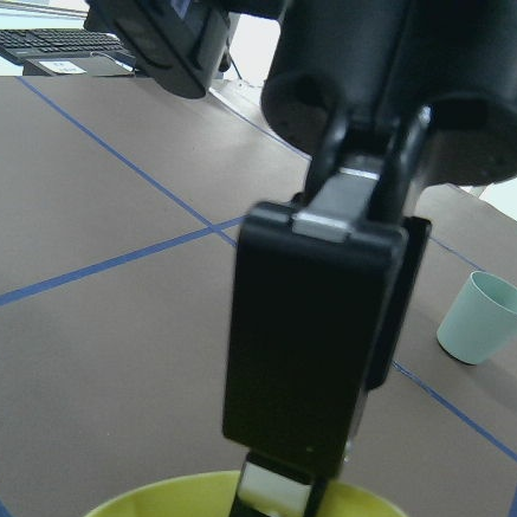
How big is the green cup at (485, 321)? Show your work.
Real size ≈ 10.2 cm
Edges: (460, 359), (511, 284)
Apparent size = sqrt((511 - 460)^2 + (359 - 284)^2) = 91 px
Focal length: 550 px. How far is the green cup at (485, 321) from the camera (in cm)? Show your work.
Distance = focal length * real size / apparent size = 550 * 10.2 / 91 = 61.6 cm
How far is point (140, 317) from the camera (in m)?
0.48
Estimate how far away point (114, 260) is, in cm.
52.9
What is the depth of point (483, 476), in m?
0.47
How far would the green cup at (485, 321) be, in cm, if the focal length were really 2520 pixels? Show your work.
Distance = focal length * real size / apparent size = 2520 * 10.2 / 91 = 282.5 cm
